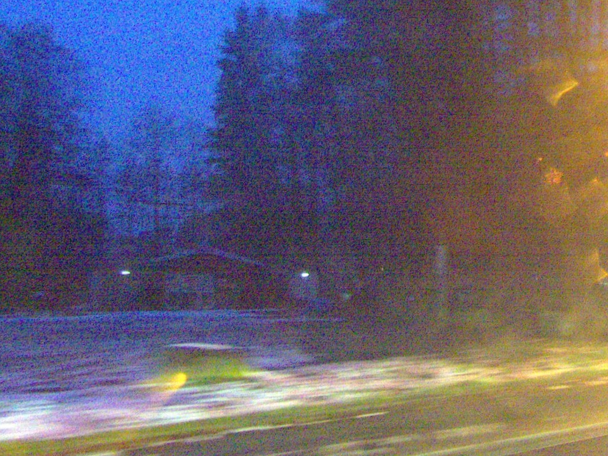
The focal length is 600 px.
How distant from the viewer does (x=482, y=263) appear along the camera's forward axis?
94.5ft

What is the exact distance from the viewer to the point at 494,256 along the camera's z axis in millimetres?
28809

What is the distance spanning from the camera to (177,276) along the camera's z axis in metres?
37.9

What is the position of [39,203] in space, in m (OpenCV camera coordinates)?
(-20.32, -1.72, 50.97)

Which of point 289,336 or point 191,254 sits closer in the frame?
point 289,336

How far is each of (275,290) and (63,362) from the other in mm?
30418

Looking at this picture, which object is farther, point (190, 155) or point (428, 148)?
point (190, 155)

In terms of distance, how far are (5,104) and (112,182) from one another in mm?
14548

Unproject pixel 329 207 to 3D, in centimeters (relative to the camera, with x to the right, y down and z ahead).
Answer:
(138, -99, 3104)

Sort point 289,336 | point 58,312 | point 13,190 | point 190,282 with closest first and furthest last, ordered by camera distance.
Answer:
point 289,336, point 58,312, point 190,282, point 13,190

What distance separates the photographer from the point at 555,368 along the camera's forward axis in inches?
300

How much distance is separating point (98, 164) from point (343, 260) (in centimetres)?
2343

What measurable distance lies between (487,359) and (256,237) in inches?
1505

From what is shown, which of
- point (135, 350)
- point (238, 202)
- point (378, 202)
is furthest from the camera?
point (238, 202)

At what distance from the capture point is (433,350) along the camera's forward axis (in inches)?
390

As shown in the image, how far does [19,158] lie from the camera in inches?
1656

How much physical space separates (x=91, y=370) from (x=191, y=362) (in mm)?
3285

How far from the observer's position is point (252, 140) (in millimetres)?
47184

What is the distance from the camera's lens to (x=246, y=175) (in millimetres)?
47281

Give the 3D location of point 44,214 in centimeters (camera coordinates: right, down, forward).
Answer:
(-1838, -82, 4685)

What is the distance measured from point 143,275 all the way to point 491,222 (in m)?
20.9

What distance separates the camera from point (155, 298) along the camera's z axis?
124ft

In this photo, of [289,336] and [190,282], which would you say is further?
[190,282]
